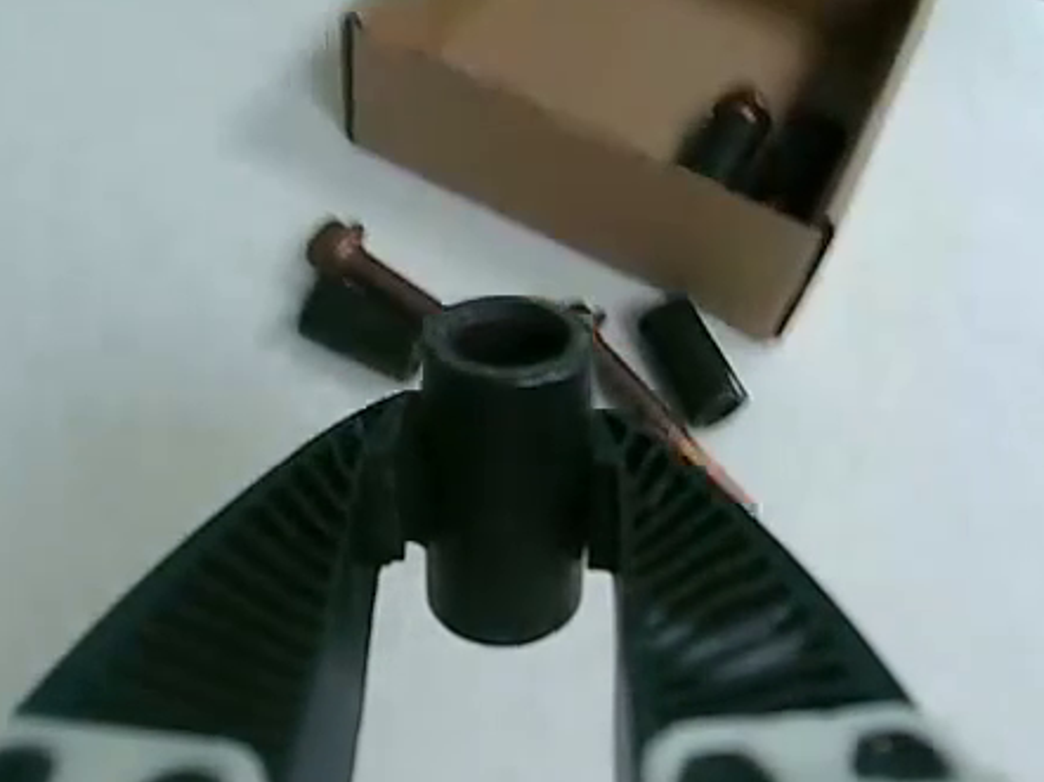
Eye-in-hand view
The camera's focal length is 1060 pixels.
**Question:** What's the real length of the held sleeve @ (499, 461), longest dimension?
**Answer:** 2 inches.

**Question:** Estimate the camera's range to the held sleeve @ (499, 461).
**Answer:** 5 inches.

